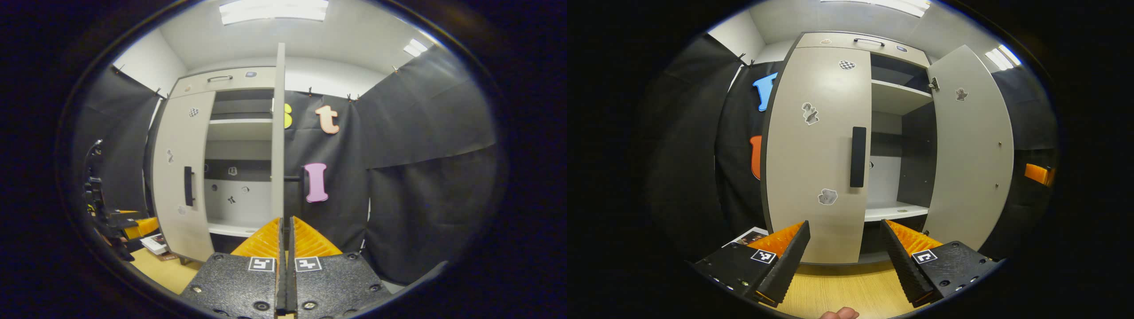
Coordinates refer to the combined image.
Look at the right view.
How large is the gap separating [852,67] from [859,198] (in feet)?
1.285

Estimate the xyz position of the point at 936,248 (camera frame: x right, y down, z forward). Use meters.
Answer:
(0.061, 0.069, 0.067)

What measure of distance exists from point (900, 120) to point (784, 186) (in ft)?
1.940

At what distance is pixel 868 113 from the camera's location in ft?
1.050

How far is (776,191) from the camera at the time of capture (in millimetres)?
291

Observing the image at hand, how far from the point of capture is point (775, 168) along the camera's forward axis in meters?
0.288

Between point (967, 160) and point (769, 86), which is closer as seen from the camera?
point (967, 160)

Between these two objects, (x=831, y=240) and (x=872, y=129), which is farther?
(x=872, y=129)

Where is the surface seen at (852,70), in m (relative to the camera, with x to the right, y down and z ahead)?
(0.009, -0.278, 0.310)

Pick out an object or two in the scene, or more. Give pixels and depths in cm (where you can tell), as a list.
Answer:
- pale wood floor (842,288)
- dark vertical handle (857,157): 29.1 cm

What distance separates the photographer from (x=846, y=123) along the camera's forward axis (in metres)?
0.313

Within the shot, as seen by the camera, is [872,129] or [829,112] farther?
[872,129]

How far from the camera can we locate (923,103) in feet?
1.375

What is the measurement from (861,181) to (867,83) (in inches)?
10.98

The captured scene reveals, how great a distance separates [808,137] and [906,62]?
43.9 centimetres

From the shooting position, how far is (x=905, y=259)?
68mm

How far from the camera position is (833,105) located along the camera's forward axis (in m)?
0.306

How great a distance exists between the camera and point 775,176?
28.9cm
